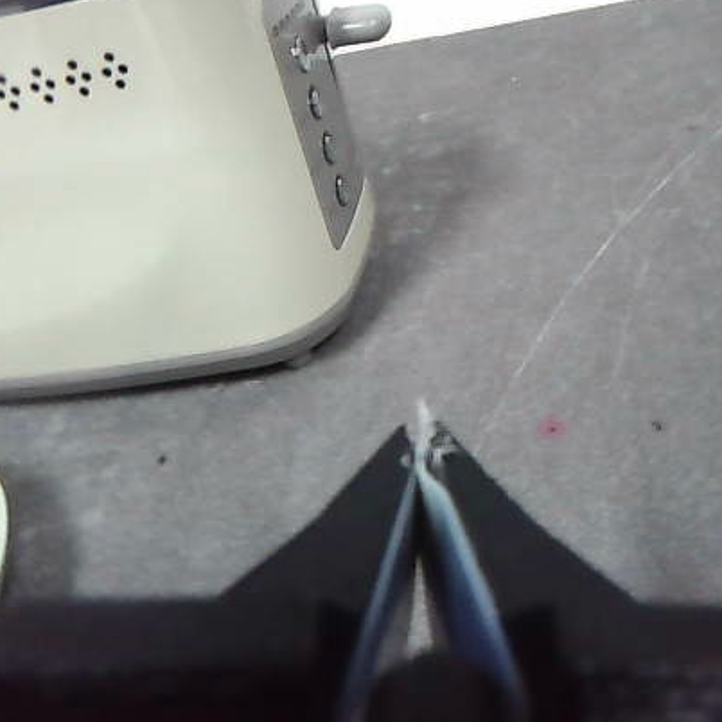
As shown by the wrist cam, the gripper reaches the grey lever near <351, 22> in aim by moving up.
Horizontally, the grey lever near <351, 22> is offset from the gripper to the left.
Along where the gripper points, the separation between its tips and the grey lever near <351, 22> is 0.261 metres.
